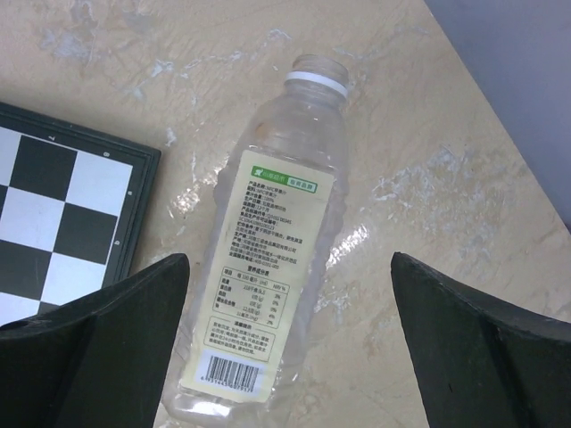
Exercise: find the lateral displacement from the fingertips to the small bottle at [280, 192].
Roughly 0.5 cm to the left.
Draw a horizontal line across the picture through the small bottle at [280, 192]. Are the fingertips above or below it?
In the picture, the fingertips are below the small bottle at [280, 192].
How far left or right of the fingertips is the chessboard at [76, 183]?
Close to 14.3 cm to the left.
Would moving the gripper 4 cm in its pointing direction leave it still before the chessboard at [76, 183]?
yes
